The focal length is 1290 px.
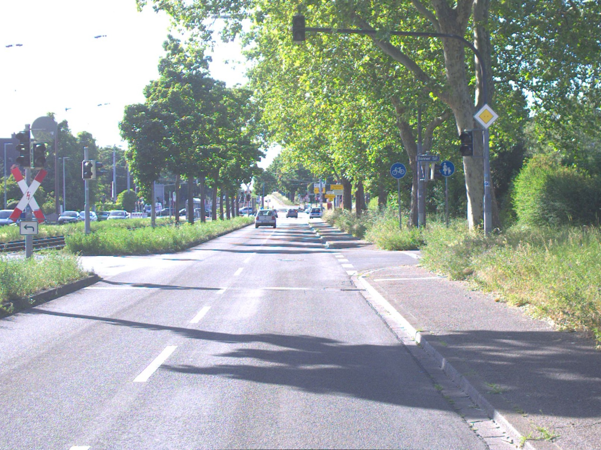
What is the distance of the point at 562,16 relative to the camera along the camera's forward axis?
119ft

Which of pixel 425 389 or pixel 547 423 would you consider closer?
pixel 547 423

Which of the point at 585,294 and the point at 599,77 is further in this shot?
the point at 599,77

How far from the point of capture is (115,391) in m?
10.6

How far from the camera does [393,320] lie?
1735cm

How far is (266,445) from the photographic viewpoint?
8.17 m

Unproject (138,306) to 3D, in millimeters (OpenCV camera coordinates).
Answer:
(-2478, 1234, 19671)

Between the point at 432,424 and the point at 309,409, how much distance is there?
1081 millimetres

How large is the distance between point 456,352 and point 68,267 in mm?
12556

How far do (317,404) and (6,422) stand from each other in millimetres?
2367

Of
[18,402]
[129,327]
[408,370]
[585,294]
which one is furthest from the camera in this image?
[129,327]

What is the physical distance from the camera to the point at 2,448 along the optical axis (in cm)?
808

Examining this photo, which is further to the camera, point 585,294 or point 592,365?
point 585,294

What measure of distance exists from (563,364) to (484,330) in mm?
3322

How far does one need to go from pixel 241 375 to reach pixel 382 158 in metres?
53.4

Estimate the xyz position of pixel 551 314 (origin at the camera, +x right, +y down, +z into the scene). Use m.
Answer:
(3.16, 1.12, 16.14)

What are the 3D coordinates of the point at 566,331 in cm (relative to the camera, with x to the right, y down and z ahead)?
(296, 118, 1433)

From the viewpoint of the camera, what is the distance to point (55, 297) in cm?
2103

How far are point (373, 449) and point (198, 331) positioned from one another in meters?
7.75

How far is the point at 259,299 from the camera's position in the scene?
68.3 feet

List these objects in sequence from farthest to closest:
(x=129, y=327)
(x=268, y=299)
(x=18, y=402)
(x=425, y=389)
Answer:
(x=268, y=299)
(x=129, y=327)
(x=425, y=389)
(x=18, y=402)

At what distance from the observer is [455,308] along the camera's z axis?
58.5 ft

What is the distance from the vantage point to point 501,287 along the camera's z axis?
20188mm
